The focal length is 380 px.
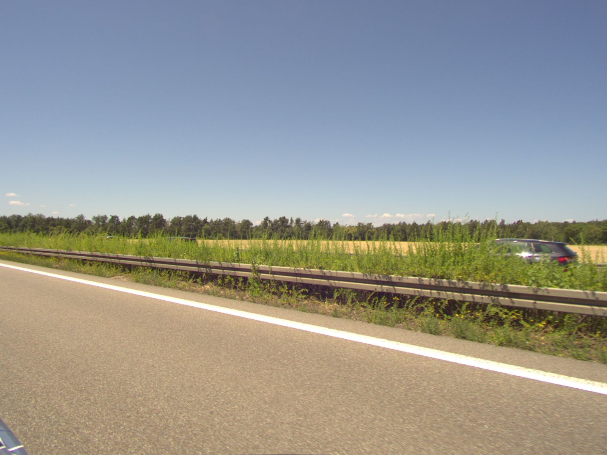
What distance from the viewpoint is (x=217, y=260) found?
928cm

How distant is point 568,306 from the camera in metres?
5.02

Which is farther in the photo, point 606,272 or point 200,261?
point 200,261

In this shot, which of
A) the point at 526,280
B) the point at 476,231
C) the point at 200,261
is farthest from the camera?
the point at 200,261

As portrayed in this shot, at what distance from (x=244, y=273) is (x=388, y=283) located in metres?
3.57

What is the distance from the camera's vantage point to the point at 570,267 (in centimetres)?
538

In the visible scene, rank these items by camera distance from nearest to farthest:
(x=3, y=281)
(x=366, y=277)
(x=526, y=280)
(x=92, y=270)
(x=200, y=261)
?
1. (x=526, y=280)
2. (x=366, y=277)
3. (x=200, y=261)
4. (x=3, y=281)
5. (x=92, y=270)

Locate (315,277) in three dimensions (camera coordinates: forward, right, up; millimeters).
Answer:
(7626, 230, -982)

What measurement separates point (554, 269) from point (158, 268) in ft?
31.6

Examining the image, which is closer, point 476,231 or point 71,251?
point 476,231

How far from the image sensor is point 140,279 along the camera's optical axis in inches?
452

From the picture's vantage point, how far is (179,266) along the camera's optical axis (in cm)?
1050

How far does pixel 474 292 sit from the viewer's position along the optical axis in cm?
579

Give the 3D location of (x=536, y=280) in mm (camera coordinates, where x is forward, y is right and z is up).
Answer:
(5539, 3292, -729)

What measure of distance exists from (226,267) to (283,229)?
1.68 meters

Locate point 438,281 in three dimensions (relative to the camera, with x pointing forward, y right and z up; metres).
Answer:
(6.03, 2.10, -0.81)

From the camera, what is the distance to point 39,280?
11502mm

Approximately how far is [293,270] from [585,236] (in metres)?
4.84

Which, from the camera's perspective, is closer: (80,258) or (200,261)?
(200,261)

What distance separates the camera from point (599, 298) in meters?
4.84

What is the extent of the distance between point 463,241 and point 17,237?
85.3 feet

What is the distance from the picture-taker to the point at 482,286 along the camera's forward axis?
5.67 meters

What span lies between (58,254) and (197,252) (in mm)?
8934
